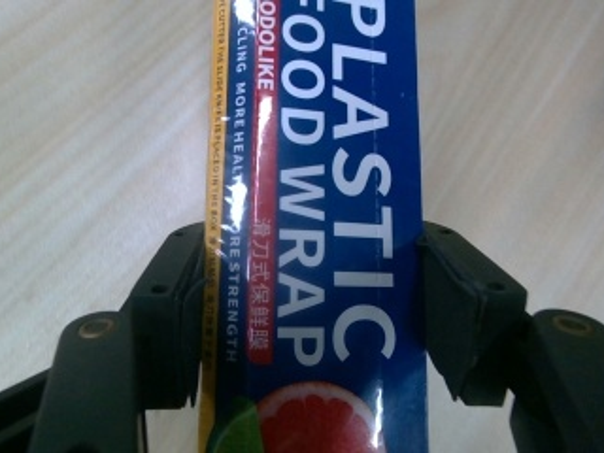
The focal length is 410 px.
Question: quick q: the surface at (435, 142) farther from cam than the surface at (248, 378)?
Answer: yes

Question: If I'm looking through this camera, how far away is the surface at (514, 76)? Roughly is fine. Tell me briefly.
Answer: Along the camera's viewing axis, the surface at (514, 76) is 7 inches out.

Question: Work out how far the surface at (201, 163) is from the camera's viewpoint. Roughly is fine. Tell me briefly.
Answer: Measured from the camera, the surface at (201, 163) is 6 inches away.

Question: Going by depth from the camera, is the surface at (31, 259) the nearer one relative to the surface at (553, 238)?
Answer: yes

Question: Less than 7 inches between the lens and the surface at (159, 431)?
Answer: yes

